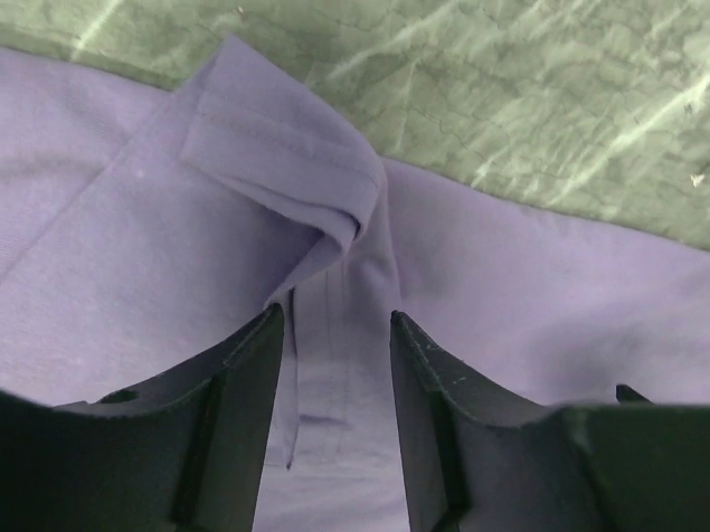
Prompt: Please tell me the depth of the point at (471, 19) as seen from the camera. (in m) No need to be exact.
Response: 0.14 m

Prompt: For this image, determine the depth of the point at (129, 295). (in m) No need to be exact.
Response: 0.14 m

Prompt: Checking: how far is the point at (704, 295) from the point at (484, 161) (m)? No need to be exact.
Response: 0.15 m

